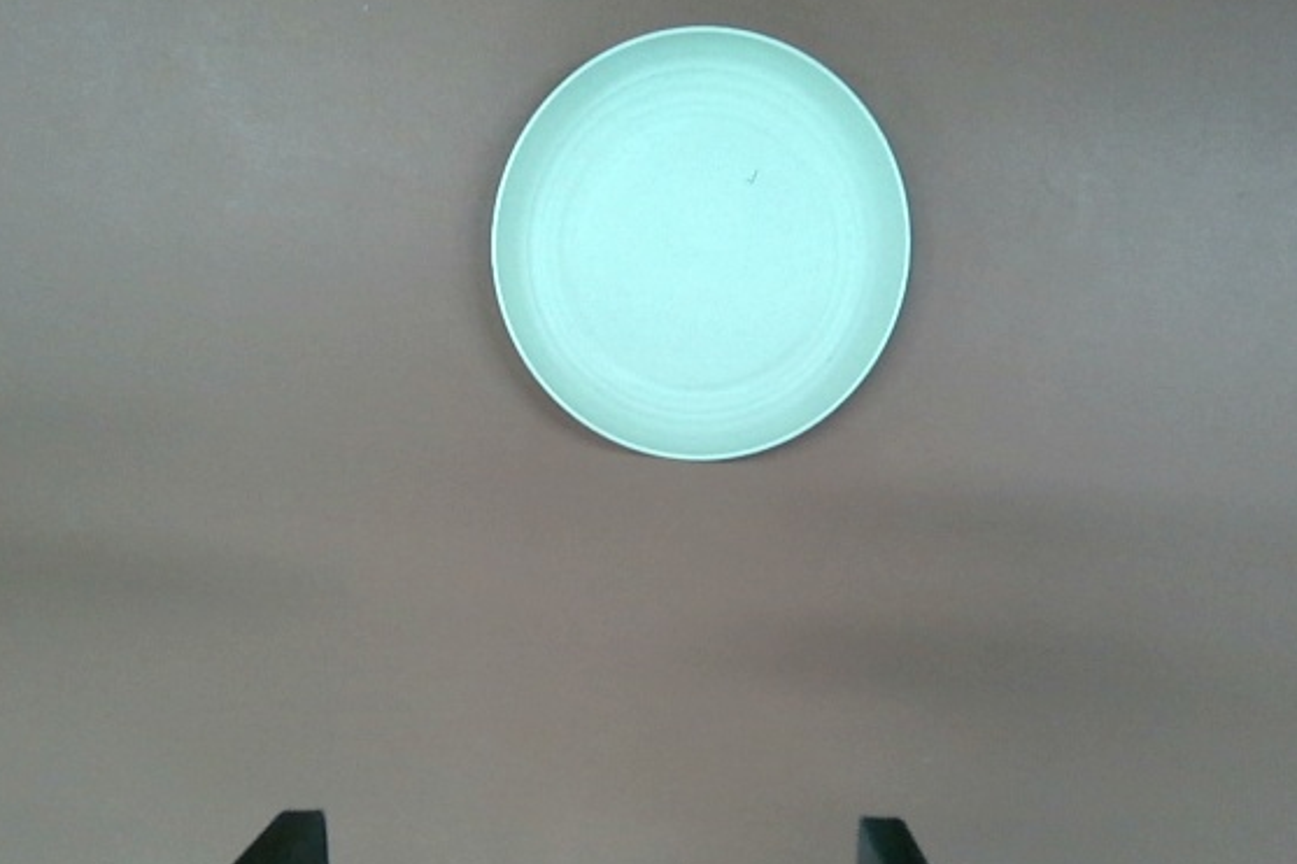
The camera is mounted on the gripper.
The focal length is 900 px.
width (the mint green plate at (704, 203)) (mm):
226
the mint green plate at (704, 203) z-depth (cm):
49.9
